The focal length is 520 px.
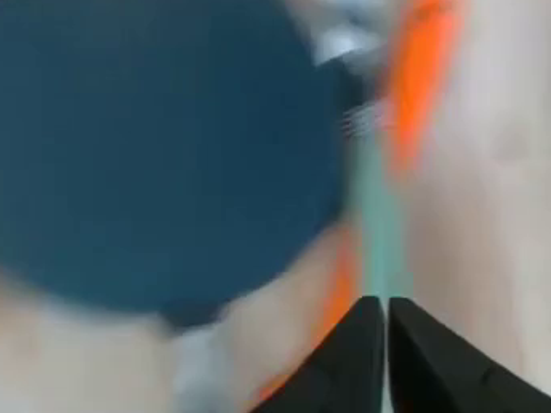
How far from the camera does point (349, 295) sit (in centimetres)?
18.3

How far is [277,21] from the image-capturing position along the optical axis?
0.157m

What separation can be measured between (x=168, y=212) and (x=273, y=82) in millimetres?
52

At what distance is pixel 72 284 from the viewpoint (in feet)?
0.586

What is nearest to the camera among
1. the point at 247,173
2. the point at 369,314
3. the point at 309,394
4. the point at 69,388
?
the point at 309,394

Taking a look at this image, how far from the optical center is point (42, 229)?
0.563 ft

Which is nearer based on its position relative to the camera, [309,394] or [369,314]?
[309,394]

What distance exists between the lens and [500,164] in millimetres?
182

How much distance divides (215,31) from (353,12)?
5.5cm

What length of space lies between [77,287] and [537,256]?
0.163m

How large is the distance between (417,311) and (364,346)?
0.020 m

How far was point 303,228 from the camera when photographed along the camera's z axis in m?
0.175

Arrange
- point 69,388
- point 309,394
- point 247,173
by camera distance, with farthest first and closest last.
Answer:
point 69,388
point 247,173
point 309,394

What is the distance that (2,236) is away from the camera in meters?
0.172

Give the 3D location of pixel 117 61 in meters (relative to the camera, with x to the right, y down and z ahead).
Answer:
(-0.044, -0.041, 0.155)

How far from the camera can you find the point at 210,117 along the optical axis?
0.162 meters

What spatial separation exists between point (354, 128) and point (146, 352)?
0.107 meters

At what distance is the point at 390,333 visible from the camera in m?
0.085

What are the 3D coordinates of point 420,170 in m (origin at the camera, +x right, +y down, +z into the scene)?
(0.052, -0.013, 0.183)

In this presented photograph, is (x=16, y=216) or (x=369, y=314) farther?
(x=16, y=216)

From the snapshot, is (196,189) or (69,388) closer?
(196,189)

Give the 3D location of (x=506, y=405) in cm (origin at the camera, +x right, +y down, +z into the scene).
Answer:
(2.7, 2.4, 5.7)

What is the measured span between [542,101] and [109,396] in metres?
0.188
